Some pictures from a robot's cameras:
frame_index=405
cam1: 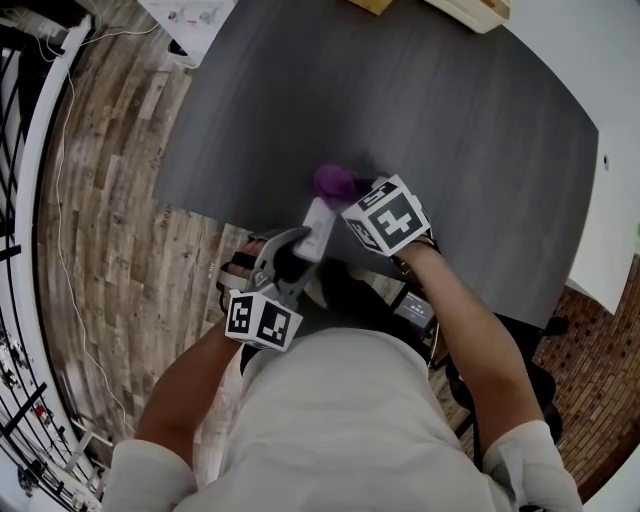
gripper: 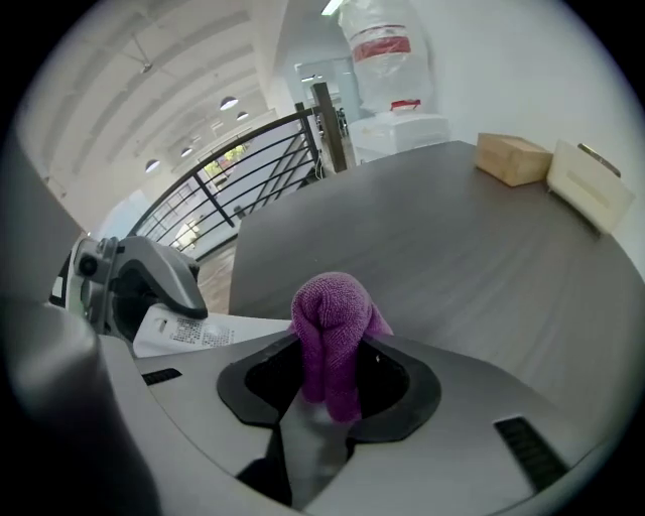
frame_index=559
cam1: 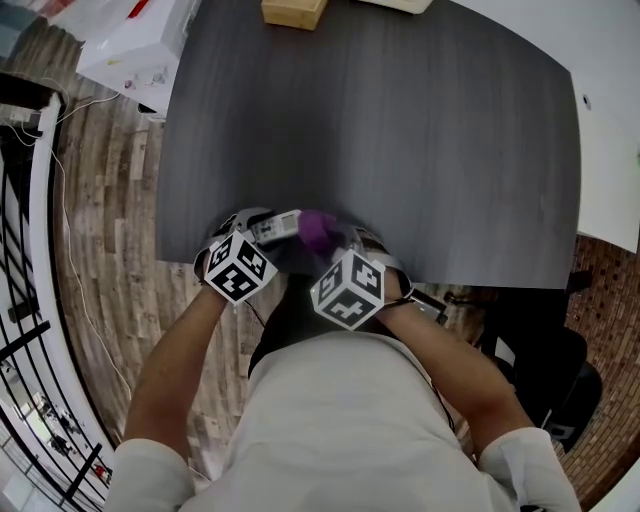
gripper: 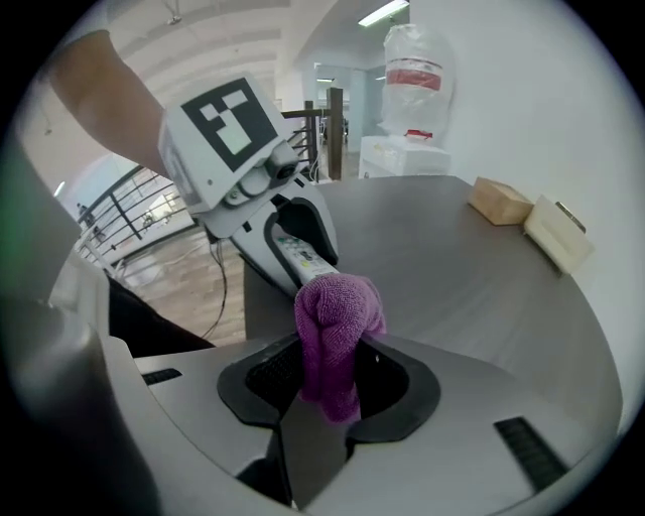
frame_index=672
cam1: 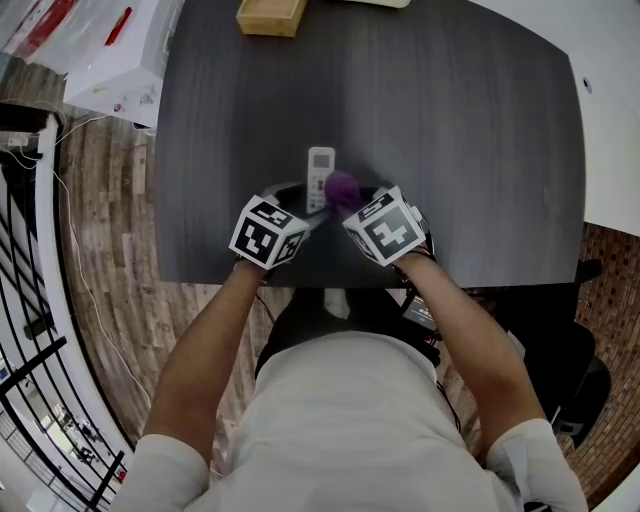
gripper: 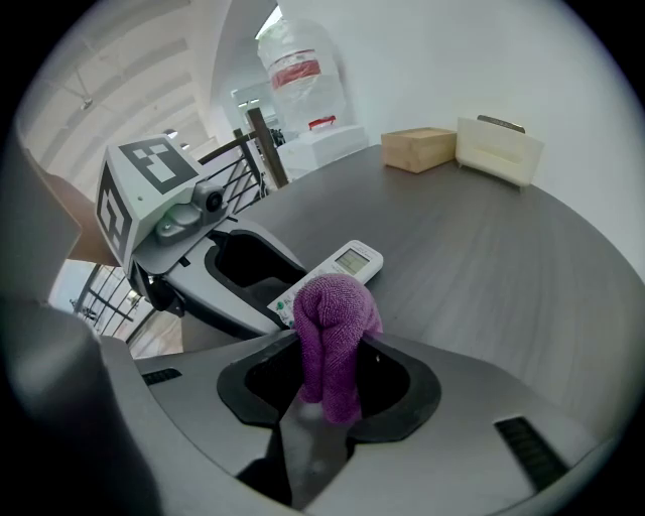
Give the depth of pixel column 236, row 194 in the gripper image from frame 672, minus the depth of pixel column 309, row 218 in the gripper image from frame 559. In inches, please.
86.5 in
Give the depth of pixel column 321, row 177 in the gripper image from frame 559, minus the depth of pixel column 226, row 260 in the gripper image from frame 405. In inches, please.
11.4 in
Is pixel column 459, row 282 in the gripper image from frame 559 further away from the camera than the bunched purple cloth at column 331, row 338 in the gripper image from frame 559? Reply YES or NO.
YES
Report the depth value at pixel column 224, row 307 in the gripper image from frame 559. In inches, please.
37.9 in
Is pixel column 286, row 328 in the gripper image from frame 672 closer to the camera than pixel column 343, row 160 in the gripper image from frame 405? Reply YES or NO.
YES
